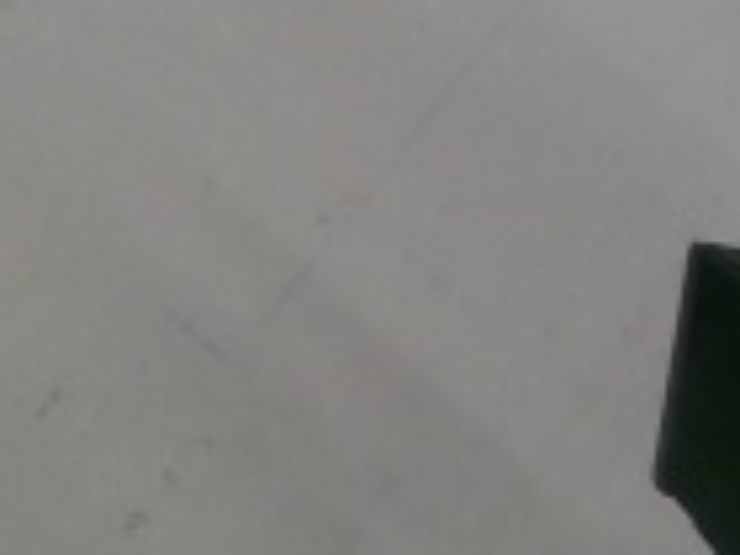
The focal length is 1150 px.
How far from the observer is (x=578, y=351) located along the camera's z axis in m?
0.222

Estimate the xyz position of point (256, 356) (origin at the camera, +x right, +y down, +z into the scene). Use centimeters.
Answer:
(-2.2, 1.5, 21.7)

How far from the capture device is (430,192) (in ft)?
0.733

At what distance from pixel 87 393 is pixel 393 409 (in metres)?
0.057

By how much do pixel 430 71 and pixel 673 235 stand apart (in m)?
0.054

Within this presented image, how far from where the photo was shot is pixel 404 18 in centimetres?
22.7

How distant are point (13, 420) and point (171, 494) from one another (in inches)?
1.30

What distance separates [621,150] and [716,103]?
0.065ft

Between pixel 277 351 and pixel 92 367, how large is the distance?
35 millimetres

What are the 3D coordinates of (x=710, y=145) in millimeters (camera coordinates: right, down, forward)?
(62, -25, 230)

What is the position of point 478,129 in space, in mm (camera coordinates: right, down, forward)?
(19, -28, 226)

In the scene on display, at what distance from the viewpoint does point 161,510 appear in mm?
211

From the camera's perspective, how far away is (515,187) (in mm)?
225

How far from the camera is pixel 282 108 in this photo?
0.223 m

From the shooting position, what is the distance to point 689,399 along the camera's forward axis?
10.9cm

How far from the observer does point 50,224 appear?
8.49 inches

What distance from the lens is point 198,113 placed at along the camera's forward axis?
221 mm

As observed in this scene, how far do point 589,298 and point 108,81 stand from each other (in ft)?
0.327
